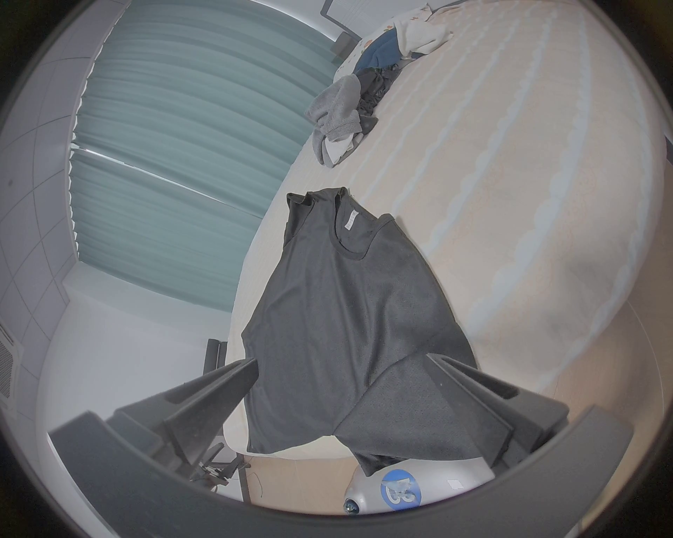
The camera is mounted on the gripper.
Which is nearer to us in this shot, the spot at pixel (263, 108) or the spot at pixel (387, 184)?
the spot at pixel (387, 184)

Which of these is closer to the viewer: the spot at pixel (220, 239) or the spot at pixel (237, 336)?
the spot at pixel (237, 336)

Looking at this photo, what's the depth of the spot at pixel (182, 303)?
200.5 cm

What's the range from the camera to the spot at pixel (490, 302)?
10.5 cm

How far does the spot at pixel (492, 205) lie from the point of view of this shot?
11.7 cm

